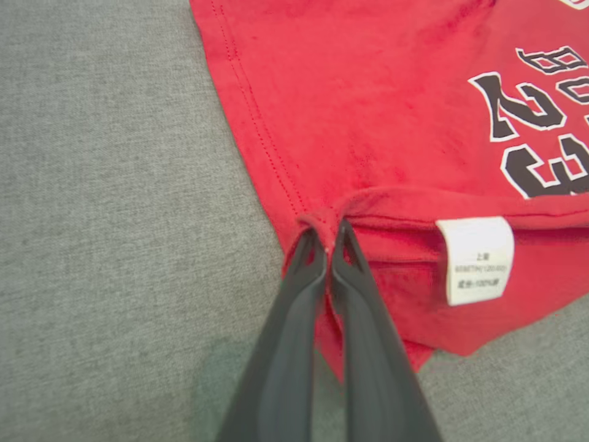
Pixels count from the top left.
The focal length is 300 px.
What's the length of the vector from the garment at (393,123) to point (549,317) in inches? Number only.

5.0

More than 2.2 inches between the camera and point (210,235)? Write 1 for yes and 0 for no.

1

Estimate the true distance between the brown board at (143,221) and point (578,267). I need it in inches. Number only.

No brown board in view.

